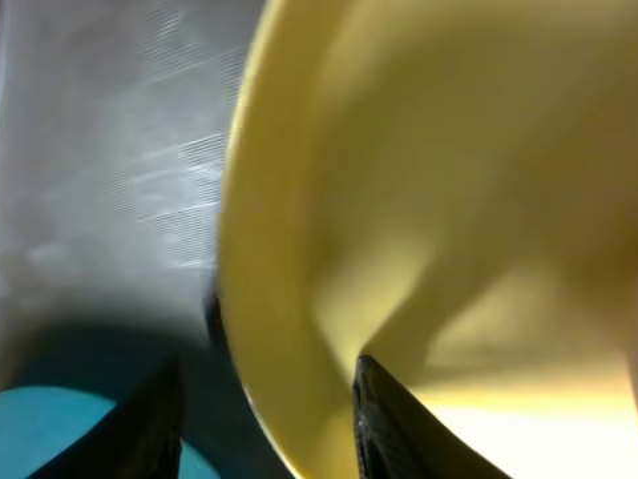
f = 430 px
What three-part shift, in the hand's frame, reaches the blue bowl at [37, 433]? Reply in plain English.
Approximately 0.059 meters left, 0.024 meters down and 0.010 meters forward.
